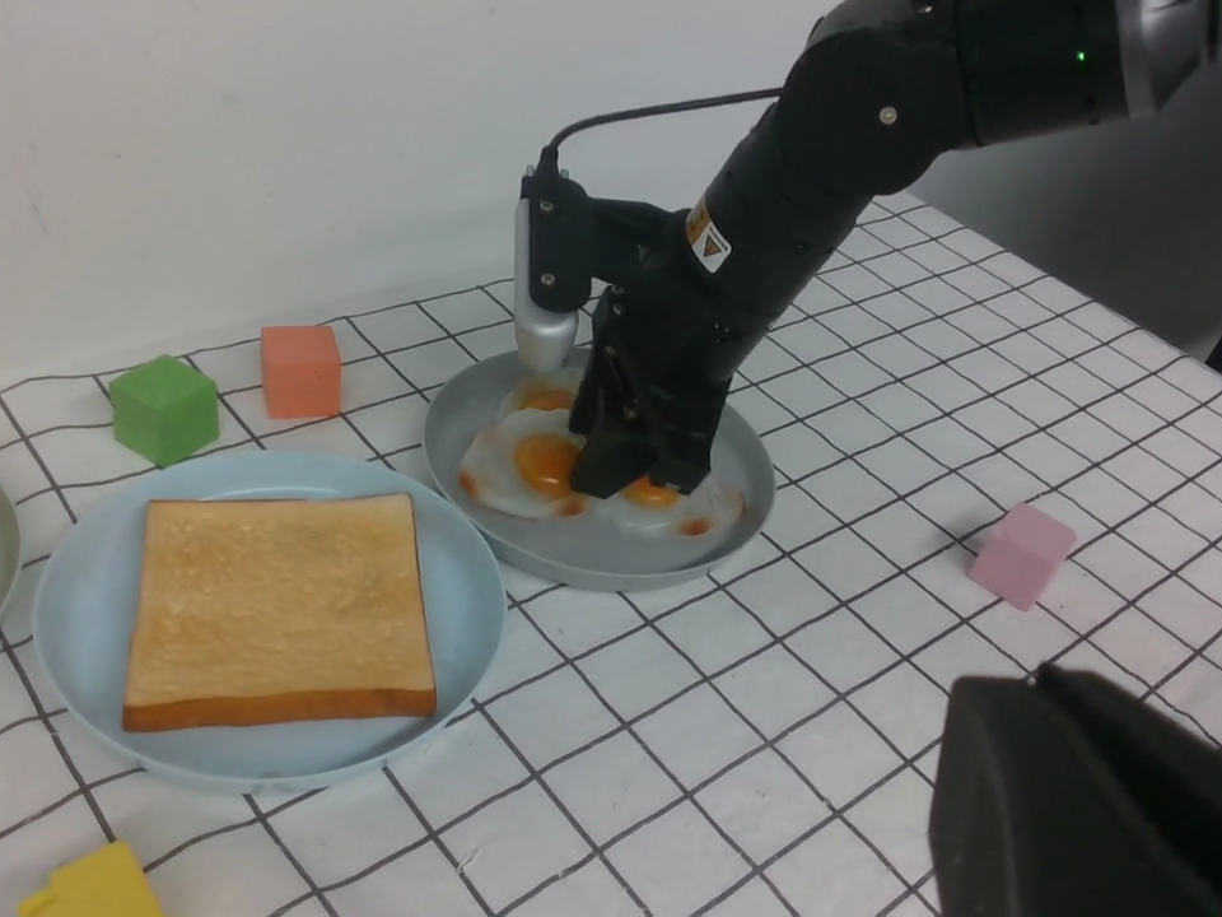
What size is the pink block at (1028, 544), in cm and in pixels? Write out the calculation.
Actual size ≈ 5.3 cm
Edges: (996, 595), (1047, 515)
Size in pixels = √((1047 - 996)² + (595 - 515)²) = 95 px
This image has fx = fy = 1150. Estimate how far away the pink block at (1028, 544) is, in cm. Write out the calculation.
Depth = focal length × actual size / size in pixels = 1150 × 5.3 / 95 = 64.2 cm
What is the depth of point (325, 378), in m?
0.617
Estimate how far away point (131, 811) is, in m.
0.423
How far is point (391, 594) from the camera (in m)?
0.497
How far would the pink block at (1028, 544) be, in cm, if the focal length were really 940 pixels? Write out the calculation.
Depth = focal length × actual size / size in pixels = 940 × 5.3 / 95 = 52.4 cm
